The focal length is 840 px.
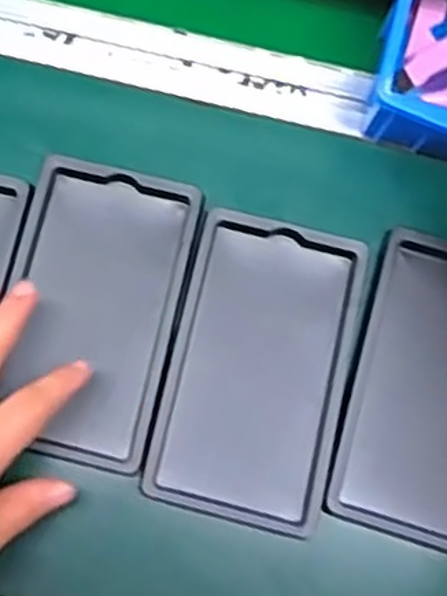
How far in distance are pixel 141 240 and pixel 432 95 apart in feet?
0.609

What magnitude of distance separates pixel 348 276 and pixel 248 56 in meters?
0.150

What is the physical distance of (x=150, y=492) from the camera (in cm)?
44.3

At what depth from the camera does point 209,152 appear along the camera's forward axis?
0.505 meters

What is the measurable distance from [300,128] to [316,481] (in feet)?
0.689

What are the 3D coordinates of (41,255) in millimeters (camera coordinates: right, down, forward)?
(-104, -24, 468)

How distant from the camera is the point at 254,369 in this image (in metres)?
0.476

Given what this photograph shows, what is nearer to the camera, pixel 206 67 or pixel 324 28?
pixel 206 67

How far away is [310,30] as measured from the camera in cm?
58.0

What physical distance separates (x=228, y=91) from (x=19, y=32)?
0.441ft

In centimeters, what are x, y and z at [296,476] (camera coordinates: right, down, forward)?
(3.8, 9.3, 45.8)

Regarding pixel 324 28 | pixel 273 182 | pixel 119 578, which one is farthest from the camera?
pixel 324 28

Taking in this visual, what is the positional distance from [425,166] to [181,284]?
166 millimetres

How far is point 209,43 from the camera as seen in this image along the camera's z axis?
506mm

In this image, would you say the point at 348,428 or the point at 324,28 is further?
the point at 324,28

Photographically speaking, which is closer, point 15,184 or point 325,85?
point 15,184

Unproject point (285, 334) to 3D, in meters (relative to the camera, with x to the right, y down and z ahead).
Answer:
(0.034, 0.020, 0.476)

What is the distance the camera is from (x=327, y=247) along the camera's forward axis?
471mm

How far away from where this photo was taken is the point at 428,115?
0.451 meters

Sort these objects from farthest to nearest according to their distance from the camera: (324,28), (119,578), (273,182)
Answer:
(324,28) > (273,182) > (119,578)

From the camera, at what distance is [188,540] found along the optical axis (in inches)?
18.04

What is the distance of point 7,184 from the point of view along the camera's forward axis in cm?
45.9

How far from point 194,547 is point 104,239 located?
17.4 centimetres
